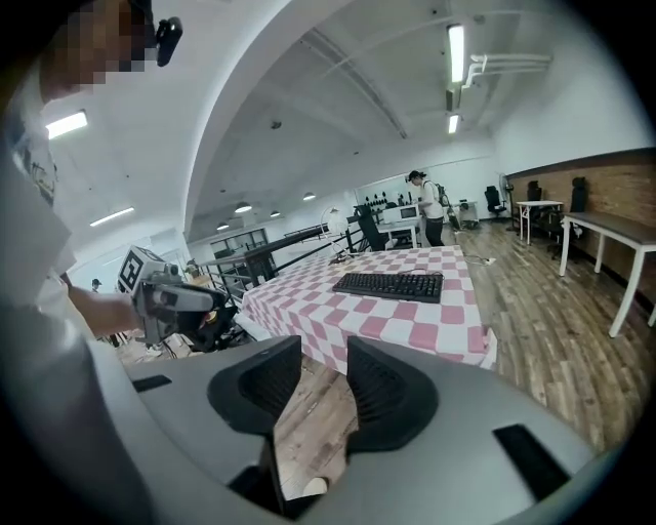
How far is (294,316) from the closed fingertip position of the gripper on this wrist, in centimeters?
57.4

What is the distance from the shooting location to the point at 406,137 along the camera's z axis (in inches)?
179.94

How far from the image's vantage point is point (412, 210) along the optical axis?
2.373 m

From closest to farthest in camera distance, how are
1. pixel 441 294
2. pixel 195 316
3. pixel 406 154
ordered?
pixel 195 316
pixel 441 294
pixel 406 154

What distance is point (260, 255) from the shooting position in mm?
1281

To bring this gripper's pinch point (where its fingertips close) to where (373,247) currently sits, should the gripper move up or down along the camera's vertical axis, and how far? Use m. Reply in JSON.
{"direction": "up", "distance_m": 0.194}

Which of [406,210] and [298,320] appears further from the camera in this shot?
[406,210]

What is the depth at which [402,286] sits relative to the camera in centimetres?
53.2

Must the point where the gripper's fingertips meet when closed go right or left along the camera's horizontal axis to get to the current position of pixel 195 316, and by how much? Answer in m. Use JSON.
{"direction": "left", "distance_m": 0.228}

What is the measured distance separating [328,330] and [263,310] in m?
0.531

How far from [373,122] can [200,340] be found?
19.038 ft

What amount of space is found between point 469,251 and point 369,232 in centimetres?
228.9

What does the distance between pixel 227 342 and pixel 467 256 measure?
3849 millimetres

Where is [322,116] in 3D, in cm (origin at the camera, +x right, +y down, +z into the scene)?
(-13.3, -334.2, 285.4)

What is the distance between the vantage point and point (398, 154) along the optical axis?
517.5 cm

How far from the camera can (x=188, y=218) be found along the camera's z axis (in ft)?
10.134

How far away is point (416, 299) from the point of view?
461 mm

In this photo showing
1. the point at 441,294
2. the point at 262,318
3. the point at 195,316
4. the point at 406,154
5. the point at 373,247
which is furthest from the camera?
the point at 406,154

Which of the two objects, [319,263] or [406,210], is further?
[406,210]

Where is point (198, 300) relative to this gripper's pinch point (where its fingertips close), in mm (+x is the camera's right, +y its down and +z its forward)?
(-194, 10, 90)

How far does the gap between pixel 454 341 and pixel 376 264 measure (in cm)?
66.8

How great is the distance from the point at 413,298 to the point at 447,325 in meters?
0.150

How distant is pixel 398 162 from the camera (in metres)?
5.326

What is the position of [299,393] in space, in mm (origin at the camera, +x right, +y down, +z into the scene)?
(-209, 985, 936)

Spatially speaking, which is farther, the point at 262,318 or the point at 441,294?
the point at 262,318

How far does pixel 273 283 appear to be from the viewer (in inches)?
42.86

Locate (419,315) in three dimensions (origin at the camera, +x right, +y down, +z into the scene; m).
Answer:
(0.267, 0.161, 0.402)
